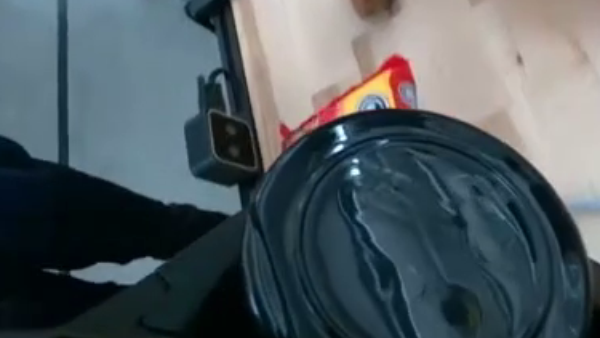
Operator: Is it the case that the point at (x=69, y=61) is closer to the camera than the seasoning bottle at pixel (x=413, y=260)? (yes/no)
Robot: No
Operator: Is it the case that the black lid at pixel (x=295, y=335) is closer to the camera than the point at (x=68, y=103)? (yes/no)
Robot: Yes
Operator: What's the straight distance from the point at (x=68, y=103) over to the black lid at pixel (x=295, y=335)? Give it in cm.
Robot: 233.8 cm
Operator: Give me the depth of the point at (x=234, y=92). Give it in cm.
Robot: 43.8 cm
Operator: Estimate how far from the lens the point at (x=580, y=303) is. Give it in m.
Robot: 0.066 m
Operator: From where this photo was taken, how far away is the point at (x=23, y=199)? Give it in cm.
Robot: 77.3 cm
